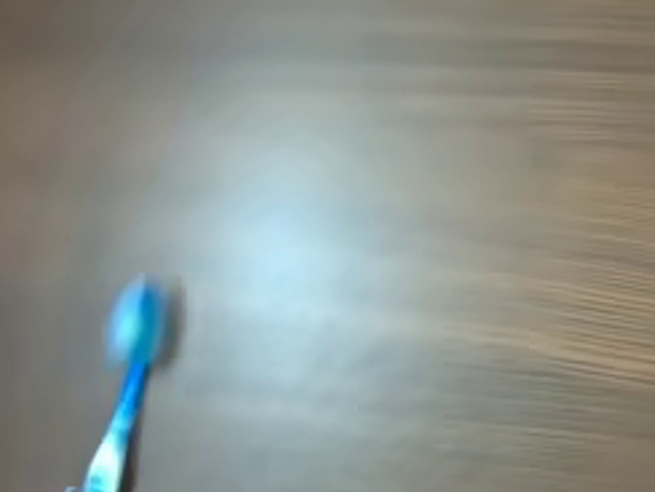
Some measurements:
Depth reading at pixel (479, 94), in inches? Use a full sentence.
Looking through the camera, pixel (479, 94) is about 15.4 in away.
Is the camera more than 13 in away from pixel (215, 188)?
yes
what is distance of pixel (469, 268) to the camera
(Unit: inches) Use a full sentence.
The distance between the lens and pixel (469, 268) is 14.9 in.
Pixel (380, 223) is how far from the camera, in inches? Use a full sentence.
The image puts pixel (380, 223) at a depth of 15.6 in.
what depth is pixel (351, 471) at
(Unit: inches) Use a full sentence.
From the viewpoint of this photo, pixel (351, 471) is 14.9 in away.
